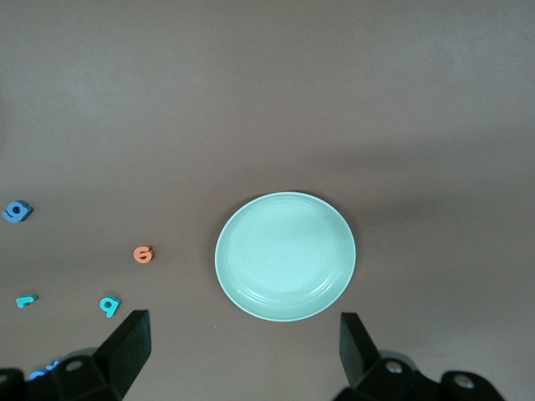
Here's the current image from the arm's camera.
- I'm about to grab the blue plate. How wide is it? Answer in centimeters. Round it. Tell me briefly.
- 20 centimetres or so.
